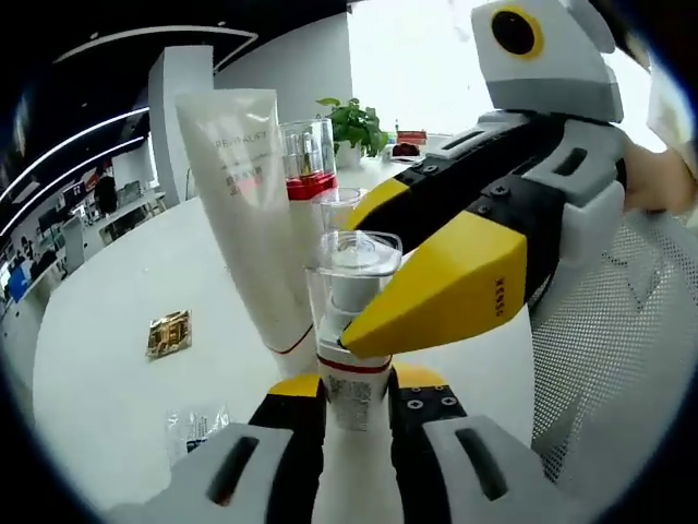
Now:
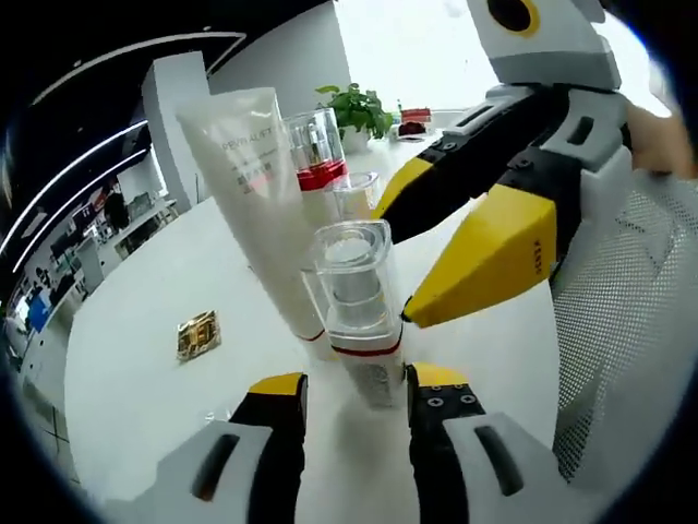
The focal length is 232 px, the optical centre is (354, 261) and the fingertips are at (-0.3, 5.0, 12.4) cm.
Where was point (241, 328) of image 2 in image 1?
[214, 332]
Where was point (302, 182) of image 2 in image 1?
[291, 191]
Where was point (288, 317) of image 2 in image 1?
[261, 327]
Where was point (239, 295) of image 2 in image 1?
[215, 298]
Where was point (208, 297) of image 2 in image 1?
[184, 297]
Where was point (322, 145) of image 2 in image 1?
[315, 156]
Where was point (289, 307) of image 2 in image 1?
[263, 317]
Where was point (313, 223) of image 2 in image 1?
[298, 234]
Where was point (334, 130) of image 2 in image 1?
[329, 142]
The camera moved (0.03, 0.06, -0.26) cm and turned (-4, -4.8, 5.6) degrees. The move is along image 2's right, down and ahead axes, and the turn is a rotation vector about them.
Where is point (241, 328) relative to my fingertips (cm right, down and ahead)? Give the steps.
Same point in image 1: (214, 332)
Lens distortion: too large to triangulate
Estimated depth ≈ 21.4 cm
Right of the camera ≈ -11.8 cm
Down from the camera ≈ 6.9 cm
Offset = (right, down, depth) - fingertips = (-11.8, 6.9, 21.4) - (-0.3, 5.0, 12.4) = (-11.5, 1.9, 9.0) cm
Between the fingers? no
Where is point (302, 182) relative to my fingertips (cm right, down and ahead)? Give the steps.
Same point in image 1: (291, 191)
Lens distortion: small
Without the rotation = (291, 191) rotated by (4, 4.8, -5.6) degrees = (303, 180)
Shift in y = 180 - 182 = -2 px, too small to triangulate
Estimated depth ≈ 13.2 cm
Right of the camera ≈ -3.1 cm
Down from the camera ≈ -4.8 cm
Offset = (right, down, depth) - fingertips = (-3.1, -4.8, 13.2) - (-0.3, 5.0, 12.4) = (-2.8, -9.8, 0.8) cm
Between the fingers? no
